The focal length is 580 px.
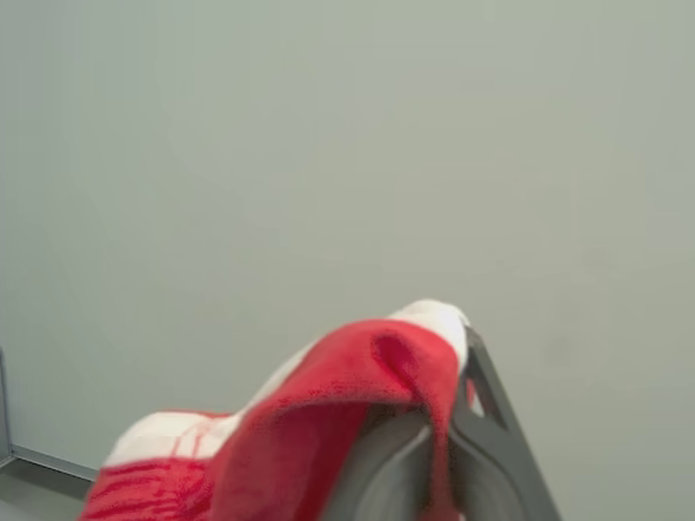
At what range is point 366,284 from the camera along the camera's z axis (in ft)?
2.078

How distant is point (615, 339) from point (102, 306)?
60.2 cm

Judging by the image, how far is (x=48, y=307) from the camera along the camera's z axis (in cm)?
76.9

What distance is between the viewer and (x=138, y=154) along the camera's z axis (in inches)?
26.64

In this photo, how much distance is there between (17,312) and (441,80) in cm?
61.1

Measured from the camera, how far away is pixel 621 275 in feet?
1.805

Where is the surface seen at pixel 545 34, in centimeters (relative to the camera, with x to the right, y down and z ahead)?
(18.1, -20.7, 51.9)

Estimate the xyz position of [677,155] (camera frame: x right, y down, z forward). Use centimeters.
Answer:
(30.9, -9.9, 51.1)

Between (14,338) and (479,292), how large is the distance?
609mm

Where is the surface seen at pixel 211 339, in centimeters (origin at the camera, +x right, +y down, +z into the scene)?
(-16.1, 9.5, 70.9)

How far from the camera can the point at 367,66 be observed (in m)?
0.573

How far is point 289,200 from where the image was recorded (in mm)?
636

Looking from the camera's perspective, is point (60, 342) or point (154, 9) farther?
point (60, 342)

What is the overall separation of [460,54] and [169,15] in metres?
0.299

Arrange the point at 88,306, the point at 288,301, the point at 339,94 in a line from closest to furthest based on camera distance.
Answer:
1. the point at 339,94
2. the point at 288,301
3. the point at 88,306

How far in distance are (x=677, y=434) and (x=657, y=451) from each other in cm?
2.8

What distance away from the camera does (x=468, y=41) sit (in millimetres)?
540

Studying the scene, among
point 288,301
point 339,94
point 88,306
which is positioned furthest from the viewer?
point 88,306

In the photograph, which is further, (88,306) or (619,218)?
(88,306)

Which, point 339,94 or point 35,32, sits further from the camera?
point 35,32

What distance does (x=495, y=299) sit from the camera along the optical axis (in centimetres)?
59.4

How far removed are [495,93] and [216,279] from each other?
1.214 feet

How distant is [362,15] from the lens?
560mm
